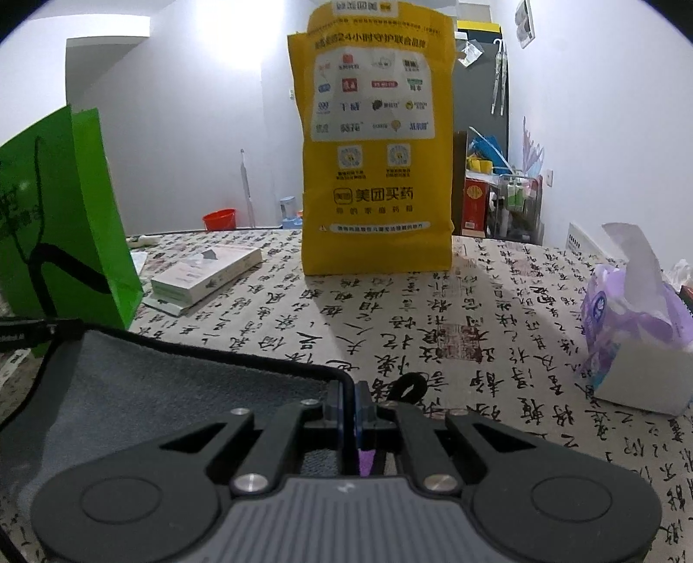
[request] how far away is the calligraphy-print tablecloth at (477, 312) from the camera in this shot
If something is missing from the image, reply absent.
[reply] The camera is separated from the calligraphy-print tablecloth at (477, 312) by 0.298 meters.
[request] Between the surface at (361, 107) and the surface at (391, 281), which is nearer the lens?
[reply] Of the surface at (391, 281) and the surface at (361, 107), the lower depth value goes to the surface at (361, 107).
[request] is the yellow paper bag nearer to camera compared to the surface at (495, 137)
Yes or no? If something is missing from the image, reply absent.
[reply] Yes.
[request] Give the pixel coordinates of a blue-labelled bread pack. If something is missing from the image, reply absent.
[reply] absent
